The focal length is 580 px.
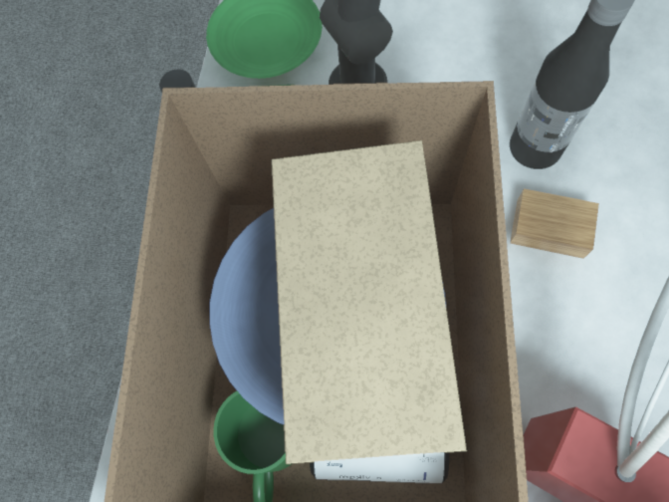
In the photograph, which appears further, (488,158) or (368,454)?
(488,158)

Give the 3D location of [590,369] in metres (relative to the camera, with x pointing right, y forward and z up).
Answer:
(0.255, 0.584, -0.117)

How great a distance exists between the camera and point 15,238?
5.137ft

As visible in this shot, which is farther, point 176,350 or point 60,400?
point 60,400

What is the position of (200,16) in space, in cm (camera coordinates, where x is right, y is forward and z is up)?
(-41.3, 178.4, 72.3)

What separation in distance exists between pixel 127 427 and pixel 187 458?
14.2cm

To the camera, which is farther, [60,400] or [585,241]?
[60,400]

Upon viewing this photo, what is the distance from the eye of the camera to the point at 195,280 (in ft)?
1.75

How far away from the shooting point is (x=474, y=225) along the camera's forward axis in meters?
0.50

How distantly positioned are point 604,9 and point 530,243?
0.804 ft

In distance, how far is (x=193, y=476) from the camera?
0.53m

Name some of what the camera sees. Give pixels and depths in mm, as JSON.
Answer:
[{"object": "plate", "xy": [263, 36], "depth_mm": 743}, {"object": "box", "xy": [361, 308], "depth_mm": 384}, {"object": "block", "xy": [555, 223], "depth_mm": 607}, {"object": "bottle", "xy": [567, 87], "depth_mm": 526}]

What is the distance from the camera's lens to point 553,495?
54.5 cm

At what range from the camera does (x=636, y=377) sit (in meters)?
0.40

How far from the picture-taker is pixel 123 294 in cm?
149.3

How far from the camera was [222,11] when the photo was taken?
2.433ft

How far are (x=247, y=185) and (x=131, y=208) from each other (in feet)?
3.49

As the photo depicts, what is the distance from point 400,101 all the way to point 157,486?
1.161 feet
